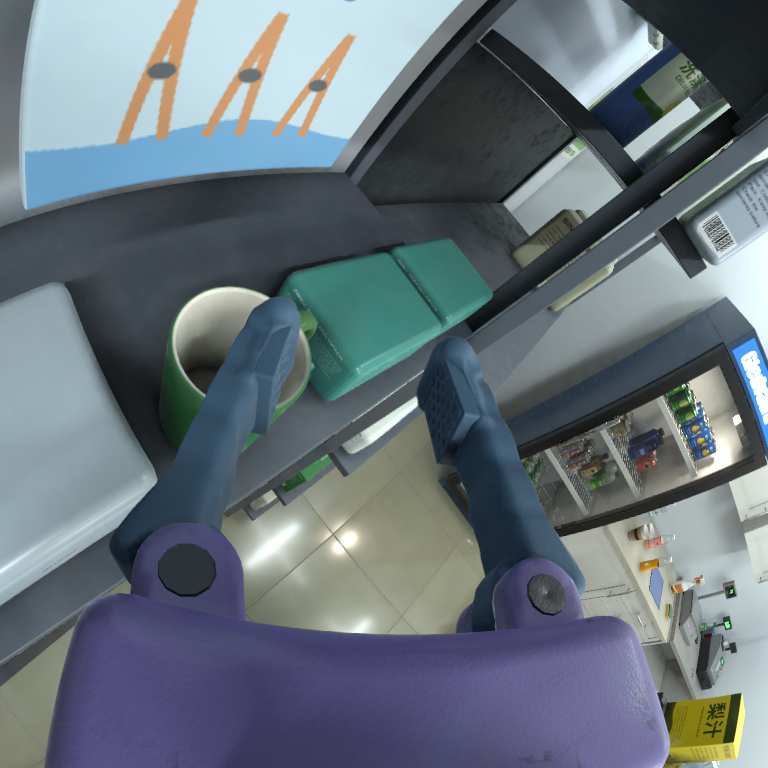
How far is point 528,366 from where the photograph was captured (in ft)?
7.632

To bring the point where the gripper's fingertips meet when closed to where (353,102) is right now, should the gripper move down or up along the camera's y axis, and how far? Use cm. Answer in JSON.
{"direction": "up", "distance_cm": 10.4}

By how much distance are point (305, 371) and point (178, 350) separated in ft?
0.274

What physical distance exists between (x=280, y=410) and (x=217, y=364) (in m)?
0.109

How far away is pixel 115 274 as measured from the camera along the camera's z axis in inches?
9.96

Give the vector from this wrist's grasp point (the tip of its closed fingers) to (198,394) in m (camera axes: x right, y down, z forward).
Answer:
(-0.079, 0.015, 0.030)

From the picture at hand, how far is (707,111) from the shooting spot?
281 mm

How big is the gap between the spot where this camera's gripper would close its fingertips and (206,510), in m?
0.084

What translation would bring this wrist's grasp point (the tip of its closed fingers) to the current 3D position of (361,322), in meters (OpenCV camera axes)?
(-0.010, -0.038, 0.167)

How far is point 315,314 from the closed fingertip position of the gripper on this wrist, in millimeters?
160

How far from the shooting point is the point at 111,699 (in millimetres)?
23

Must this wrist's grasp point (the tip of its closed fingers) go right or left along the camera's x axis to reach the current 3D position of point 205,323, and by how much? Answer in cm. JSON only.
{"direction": "left", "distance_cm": 10.1}

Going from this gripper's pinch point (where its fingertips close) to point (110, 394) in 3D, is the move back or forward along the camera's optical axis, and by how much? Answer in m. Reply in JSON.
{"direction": "forward", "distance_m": 0.038}

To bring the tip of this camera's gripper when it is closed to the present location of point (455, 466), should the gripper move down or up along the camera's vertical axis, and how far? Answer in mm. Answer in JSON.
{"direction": "down", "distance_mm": 35}

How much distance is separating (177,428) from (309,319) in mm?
106

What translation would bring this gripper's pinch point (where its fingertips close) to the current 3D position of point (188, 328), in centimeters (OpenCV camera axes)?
(-10.6, -2.2, 6.8)

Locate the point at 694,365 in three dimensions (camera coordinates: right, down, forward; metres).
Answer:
(1.217, -0.073, 1.168)

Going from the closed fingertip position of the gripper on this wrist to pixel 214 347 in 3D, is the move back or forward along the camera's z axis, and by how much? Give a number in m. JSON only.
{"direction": "forward", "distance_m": 0.112}

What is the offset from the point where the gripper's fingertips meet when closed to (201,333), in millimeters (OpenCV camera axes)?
(-108, -22, 89)

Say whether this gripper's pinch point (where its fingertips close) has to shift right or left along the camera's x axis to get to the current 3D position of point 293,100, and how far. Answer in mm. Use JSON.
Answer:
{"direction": "left", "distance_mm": 25}
